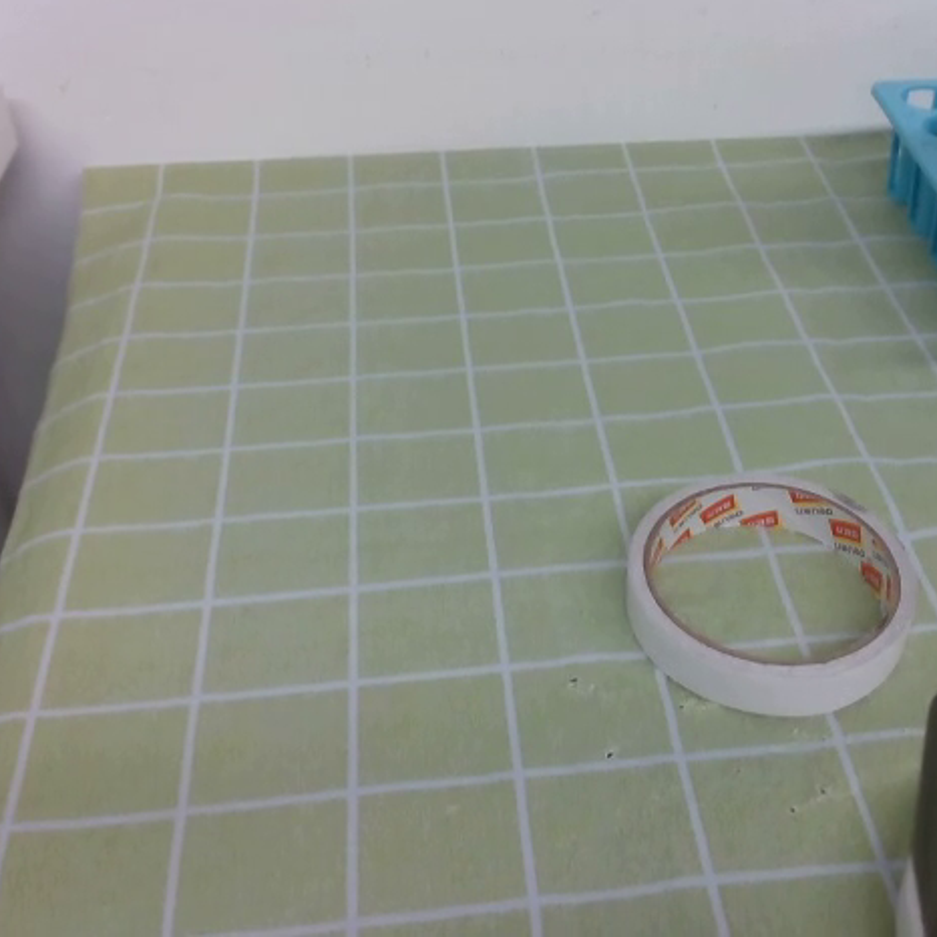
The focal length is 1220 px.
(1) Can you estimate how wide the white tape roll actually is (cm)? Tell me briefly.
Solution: A grasp on the white tape roll requires a jaw opening of about 9.6 centimetres.
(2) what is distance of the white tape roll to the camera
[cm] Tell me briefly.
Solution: From where the picture was taken, the white tape roll is about 39.1 centimetres away.
